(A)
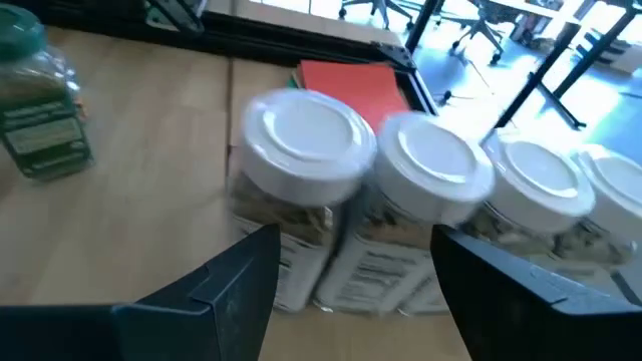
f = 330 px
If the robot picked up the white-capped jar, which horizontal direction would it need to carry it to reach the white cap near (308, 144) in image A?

Left

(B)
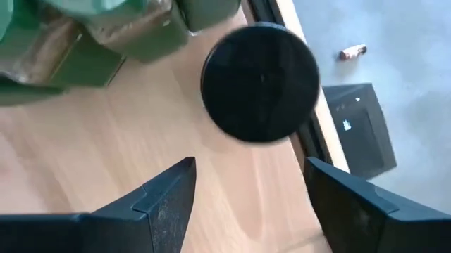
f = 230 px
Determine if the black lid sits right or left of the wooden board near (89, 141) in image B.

Right

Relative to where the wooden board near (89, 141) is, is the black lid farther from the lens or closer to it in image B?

Closer

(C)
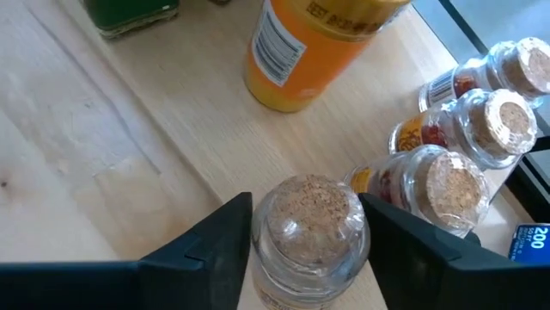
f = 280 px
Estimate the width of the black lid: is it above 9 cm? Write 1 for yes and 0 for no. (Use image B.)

0

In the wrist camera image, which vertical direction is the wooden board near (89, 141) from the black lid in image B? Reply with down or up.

Down

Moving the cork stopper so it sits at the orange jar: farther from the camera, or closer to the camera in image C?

Farther

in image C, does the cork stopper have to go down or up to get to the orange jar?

Up

